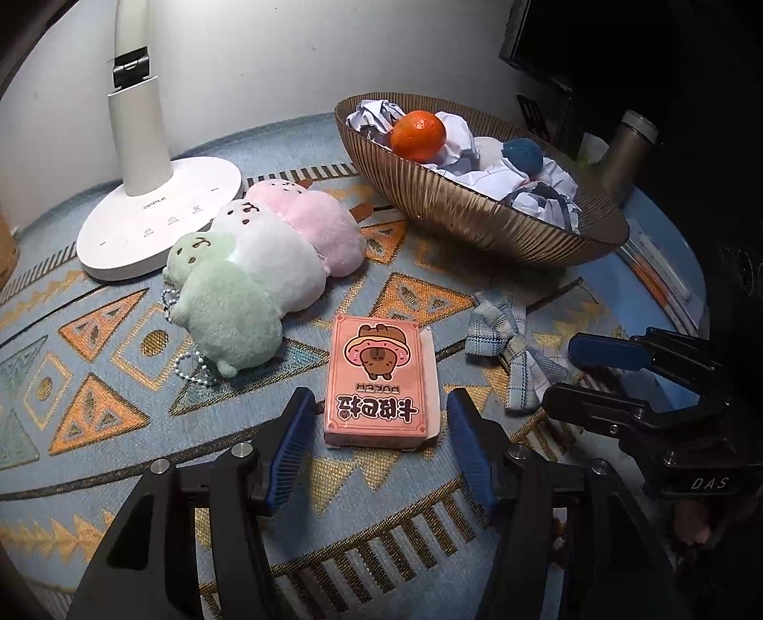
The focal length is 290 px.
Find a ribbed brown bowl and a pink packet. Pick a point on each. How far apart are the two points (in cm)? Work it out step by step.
Ribbed brown bowl: at (438, 203), depth ≈ 14.1 cm
Pink packet: at (375, 392), depth ≈ 11.5 cm
Gap across the image ≈ 9.5 cm
Depth gap = 14.1 − 11.5 = 2.6 cm
Straight-line distance = √(gap across the image² + depth gap²) = √(9.5² + 2.6²) = 9.8 cm
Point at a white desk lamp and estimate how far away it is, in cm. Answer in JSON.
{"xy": [162, 199], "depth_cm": 17.3}
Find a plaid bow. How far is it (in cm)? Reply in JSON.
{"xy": [496, 321], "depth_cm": 15.2}
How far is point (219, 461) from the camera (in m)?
0.068
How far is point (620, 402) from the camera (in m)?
0.090
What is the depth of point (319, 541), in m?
0.091
